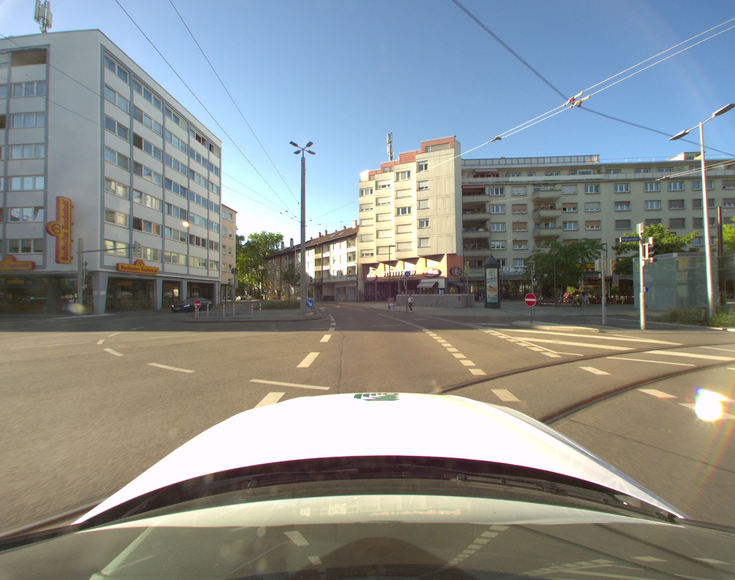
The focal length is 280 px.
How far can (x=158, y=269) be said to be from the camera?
30474 mm

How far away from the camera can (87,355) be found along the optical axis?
22.7 feet

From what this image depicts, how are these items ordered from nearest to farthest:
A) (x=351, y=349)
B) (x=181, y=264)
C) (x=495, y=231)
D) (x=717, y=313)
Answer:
(x=351, y=349) < (x=717, y=313) < (x=181, y=264) < (x=495, y=231)

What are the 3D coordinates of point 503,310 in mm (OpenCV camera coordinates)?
(12844, 2174, 26971)

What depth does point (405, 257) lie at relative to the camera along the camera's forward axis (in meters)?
42.8

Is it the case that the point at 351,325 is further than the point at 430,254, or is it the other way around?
the point at 430,254

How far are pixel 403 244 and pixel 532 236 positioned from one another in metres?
19.6

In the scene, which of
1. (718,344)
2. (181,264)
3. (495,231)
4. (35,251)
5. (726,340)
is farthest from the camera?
(495,231)

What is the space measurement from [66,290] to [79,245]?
6711 millimetres

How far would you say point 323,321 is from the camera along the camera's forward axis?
1889cm

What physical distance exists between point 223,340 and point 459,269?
36466 millimetres

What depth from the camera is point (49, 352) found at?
7554mm

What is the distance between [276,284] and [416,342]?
7651cm

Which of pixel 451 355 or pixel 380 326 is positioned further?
pixel 380 326

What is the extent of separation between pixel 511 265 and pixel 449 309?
59.5ft

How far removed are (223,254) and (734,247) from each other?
2294 inches

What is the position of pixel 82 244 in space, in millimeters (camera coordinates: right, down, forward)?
(-23633, -3506, 22433)

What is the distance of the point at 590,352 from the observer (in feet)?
24.0

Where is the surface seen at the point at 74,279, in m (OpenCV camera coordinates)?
(-28.23, -0.88, 26.06)

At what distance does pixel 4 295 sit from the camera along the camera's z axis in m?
24.9

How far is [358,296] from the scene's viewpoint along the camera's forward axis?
5114cm

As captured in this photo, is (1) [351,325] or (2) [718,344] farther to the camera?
(1) [351,325]

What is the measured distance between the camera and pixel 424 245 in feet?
130
